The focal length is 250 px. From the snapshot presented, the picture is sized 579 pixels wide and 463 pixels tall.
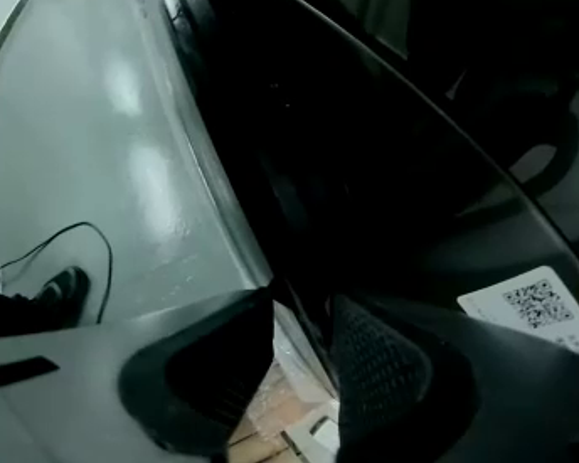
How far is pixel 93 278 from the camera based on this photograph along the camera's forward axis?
2.164 feet

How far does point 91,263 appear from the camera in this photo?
0.673 m

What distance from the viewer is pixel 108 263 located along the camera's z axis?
66.6 cm

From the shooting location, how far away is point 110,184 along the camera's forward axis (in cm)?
74.1
